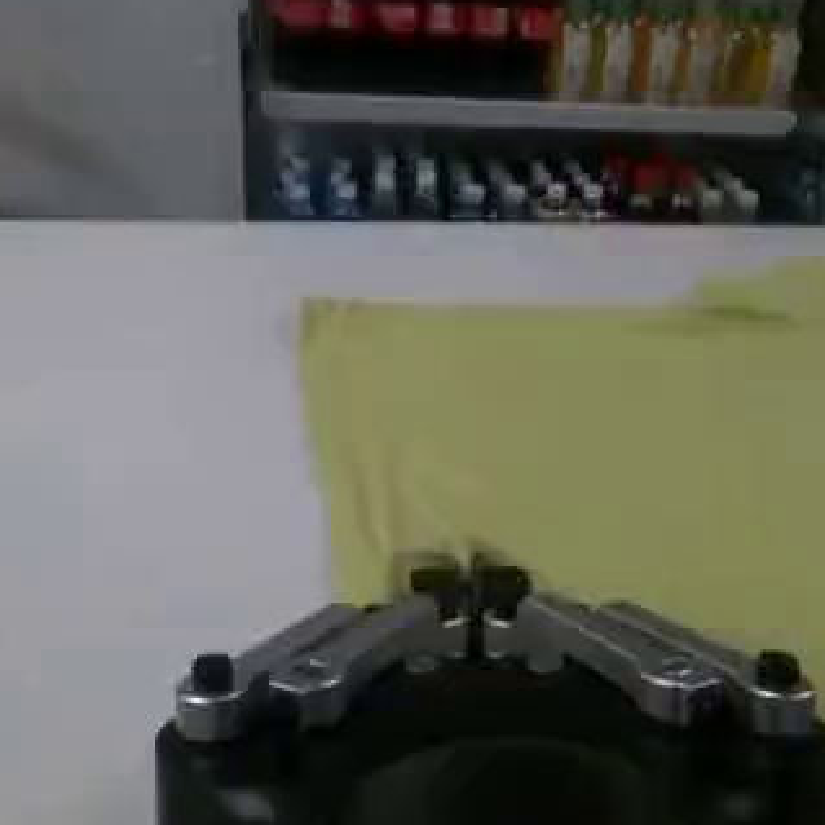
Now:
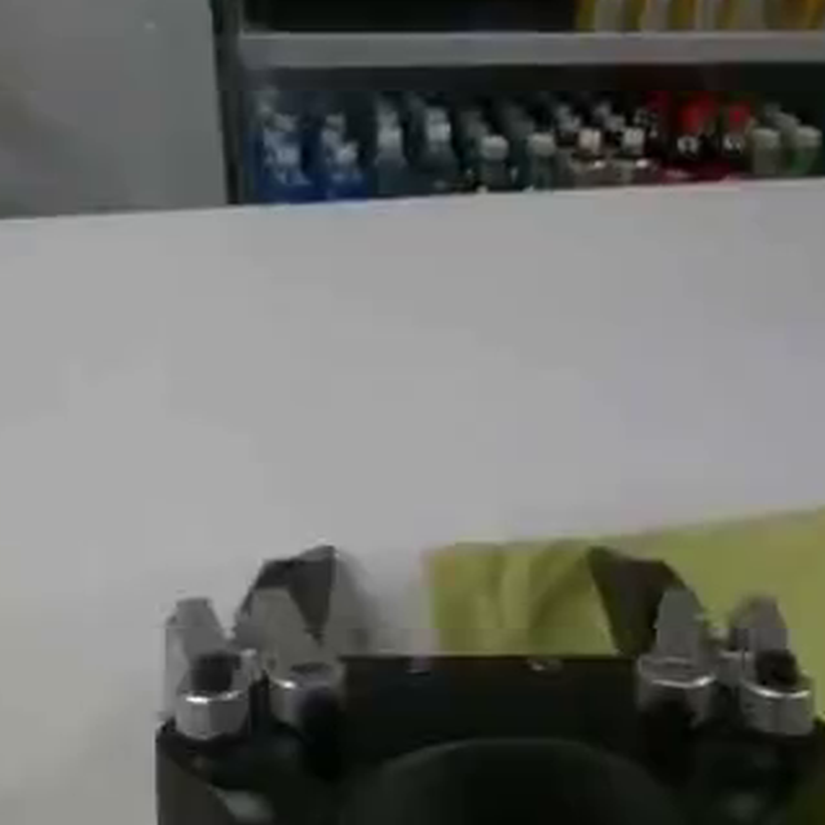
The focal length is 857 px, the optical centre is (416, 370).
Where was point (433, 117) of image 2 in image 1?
[423, 166]
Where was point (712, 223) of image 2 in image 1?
[540, 250]
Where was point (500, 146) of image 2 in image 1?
[479, 193]
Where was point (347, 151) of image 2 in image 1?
[349, 190]
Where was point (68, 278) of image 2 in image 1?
[114, 259]
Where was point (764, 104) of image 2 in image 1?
[714, 168]
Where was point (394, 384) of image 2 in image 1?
[296, 325]
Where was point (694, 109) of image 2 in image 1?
[649, 171]
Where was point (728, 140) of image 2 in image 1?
[677, 199]
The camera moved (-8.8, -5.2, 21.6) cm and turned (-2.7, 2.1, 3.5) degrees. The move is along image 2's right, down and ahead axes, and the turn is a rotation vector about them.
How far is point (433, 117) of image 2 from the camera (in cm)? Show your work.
Same point in image 1: (423, 166)
Lens distortion: small
Without the rotation = (423, 166) rotated by (2.7, -2.1, -3.5) degrees = (378, 124)
Disparity in x = 378 - 433 = -55 px
Pixels from centre = 378 - 416 = -38 px
Depth = (focal length * move right - pixels from centre * move ahead) / disparity = (857 * (-8.8) - (-38) * 21.6) / (-55) = (-7541.6 - (-820.8)) / (-55) = -6720.8 / (-55) = 122.2 cm
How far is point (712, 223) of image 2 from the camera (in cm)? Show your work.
Same point in image 1: (540, 250)
Lens distortion: small
Without the rotation = (540, 250) rotated by (2.7, -2.1, -3.5) degrees = (500, 203)
Disparity in x = 500 - 712 = -212 px
Pixels from centre = 500 - 416 = 84 px
Depth = (focal length * move right - pixels from centre * move ahead) / disparity = (857 * (-8.8) - 84 * 21.6) / (-212) = (-7541.6 - 1814.4) / (-212) = -9356 / (-212) = 44.1 cm
